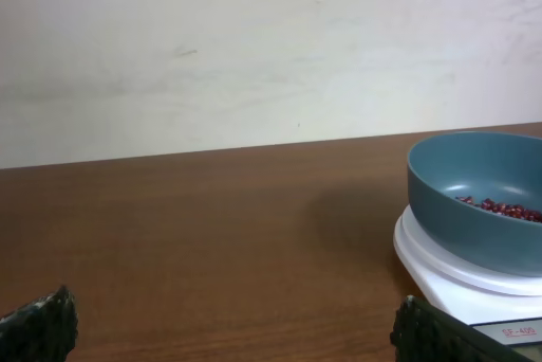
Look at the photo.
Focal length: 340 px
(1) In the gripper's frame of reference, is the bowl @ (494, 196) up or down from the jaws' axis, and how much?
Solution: down by 8.9 cm
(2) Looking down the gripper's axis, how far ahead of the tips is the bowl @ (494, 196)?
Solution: 24.8 cm
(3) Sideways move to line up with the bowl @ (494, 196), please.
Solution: right by 26.6 cm
